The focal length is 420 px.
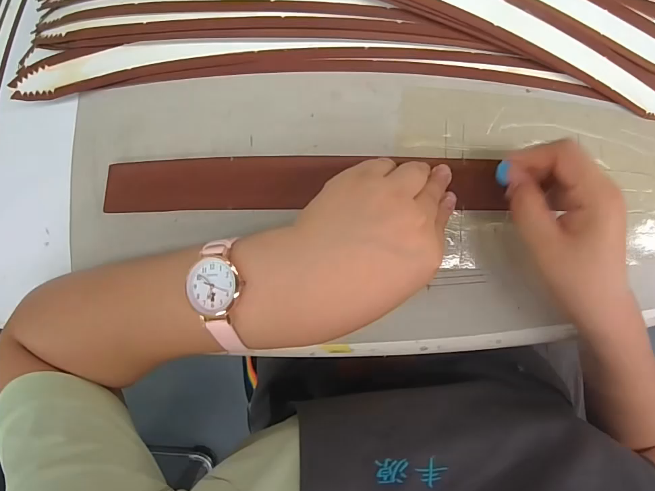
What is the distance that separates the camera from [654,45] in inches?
9.19

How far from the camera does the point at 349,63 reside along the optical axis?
277 mm

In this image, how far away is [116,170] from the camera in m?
0.280

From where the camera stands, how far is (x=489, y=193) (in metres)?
0.282

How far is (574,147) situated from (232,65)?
23.5cm

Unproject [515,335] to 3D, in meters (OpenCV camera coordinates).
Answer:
(0.139, 0.070, 0.285)

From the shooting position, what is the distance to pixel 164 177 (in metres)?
0.280

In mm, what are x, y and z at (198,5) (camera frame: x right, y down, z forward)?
(-97, -165, 248)

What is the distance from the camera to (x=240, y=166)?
281mm

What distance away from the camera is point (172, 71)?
0.276 meters

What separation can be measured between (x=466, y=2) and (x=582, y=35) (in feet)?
0.316

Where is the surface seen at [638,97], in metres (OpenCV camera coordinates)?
(0.259, -0.126, 0.263)

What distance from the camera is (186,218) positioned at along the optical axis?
0.927ft

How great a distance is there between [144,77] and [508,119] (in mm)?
277

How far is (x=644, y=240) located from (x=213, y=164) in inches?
14.07

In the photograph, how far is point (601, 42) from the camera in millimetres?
240
